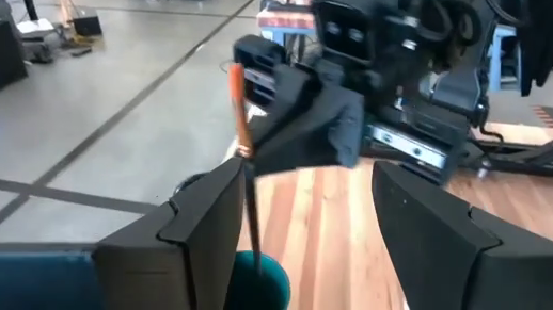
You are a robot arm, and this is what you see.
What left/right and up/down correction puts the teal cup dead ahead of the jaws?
The move is 32 mm to the left and 218 mm down.
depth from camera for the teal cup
Close to 337 mm.
